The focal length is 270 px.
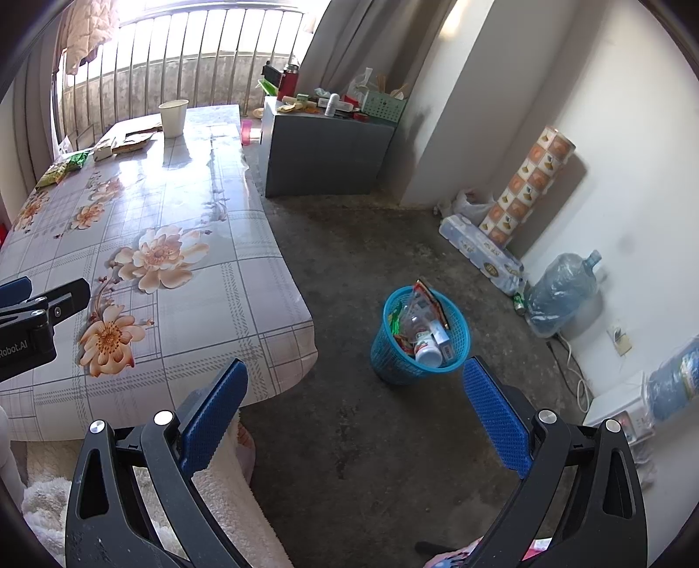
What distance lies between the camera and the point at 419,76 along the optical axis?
1.00 m

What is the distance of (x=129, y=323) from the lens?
197mm

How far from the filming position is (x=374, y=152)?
1.13 meters

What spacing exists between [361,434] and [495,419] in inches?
25.73

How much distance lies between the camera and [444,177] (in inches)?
51.20

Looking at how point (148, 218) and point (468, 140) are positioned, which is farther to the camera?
point (468, 140)

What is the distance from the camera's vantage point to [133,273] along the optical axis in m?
0.23

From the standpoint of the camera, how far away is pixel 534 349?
1.02m

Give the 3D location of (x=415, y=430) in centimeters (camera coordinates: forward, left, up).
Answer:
(67.6, -16.4, -40.3)

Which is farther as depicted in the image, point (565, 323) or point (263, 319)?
point (565, 323)

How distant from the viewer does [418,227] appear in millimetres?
1304

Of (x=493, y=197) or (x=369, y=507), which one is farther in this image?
(x=493, y=197)

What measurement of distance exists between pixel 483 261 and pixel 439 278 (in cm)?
30.6

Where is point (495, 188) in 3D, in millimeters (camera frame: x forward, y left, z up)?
(1406, -842, 617)

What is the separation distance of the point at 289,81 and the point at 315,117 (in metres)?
0.29

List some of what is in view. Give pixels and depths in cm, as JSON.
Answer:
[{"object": "bare concrete floor", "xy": [349, 271], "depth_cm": 98.4}, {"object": "blue trash basket", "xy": [393, 356], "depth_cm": 63.2}]

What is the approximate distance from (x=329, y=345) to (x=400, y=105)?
1077 millimetres

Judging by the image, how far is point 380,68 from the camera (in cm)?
100.8
